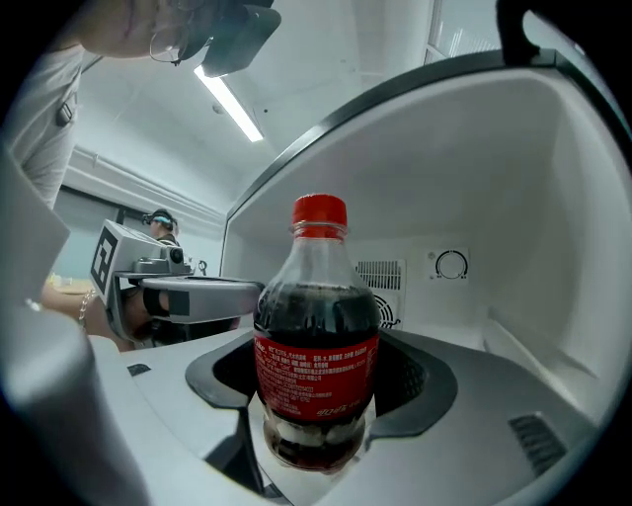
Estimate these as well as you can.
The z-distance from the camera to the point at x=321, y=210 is 72 millimetres.
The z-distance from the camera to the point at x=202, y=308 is 86 millimetres.
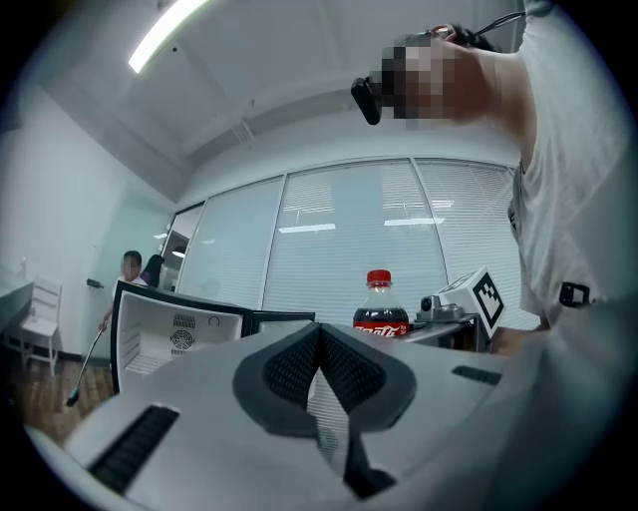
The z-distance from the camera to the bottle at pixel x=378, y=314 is 147 millimetres.
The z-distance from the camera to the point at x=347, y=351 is 77 millimetres.
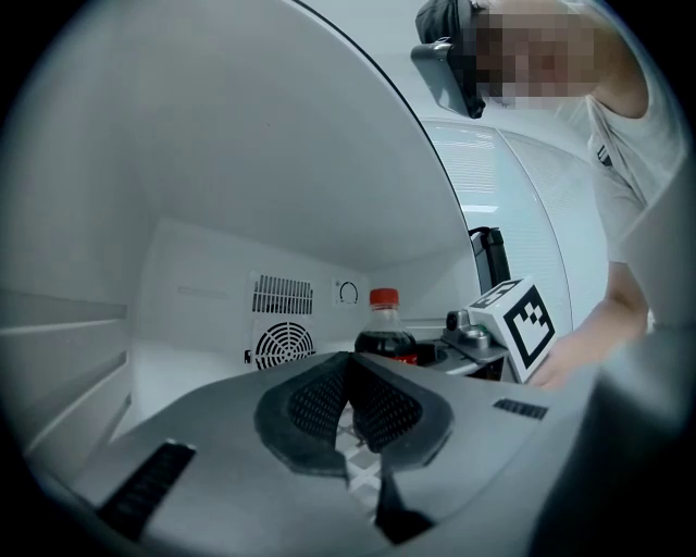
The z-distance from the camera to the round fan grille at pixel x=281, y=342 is 194 millimetres.
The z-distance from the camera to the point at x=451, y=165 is 1785 millimetres.
